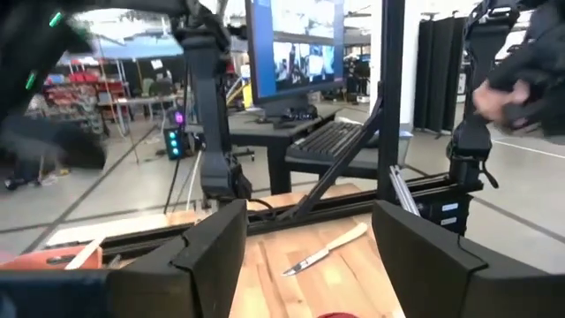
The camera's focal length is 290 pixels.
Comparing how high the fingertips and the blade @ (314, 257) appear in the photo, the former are higher.
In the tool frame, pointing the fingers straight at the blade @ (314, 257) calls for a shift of 4.3 cm right and 28.5 cm down.
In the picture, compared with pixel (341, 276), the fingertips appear higher.
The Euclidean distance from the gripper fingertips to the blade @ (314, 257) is 44.0 cm.
